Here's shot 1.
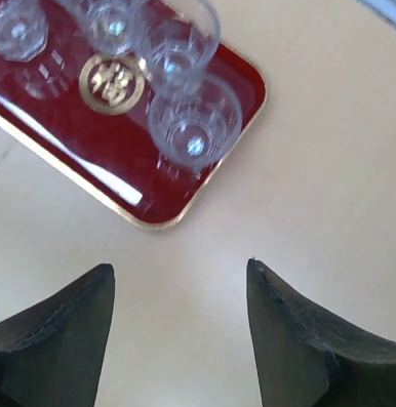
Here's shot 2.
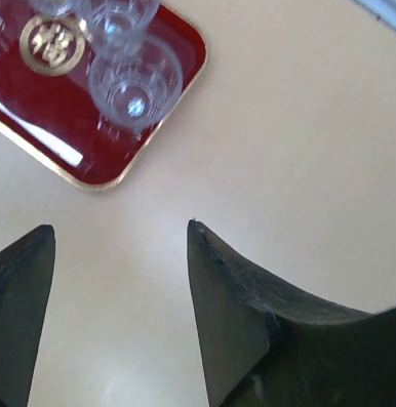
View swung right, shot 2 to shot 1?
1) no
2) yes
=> 1
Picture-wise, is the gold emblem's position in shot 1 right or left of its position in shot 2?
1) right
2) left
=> 1
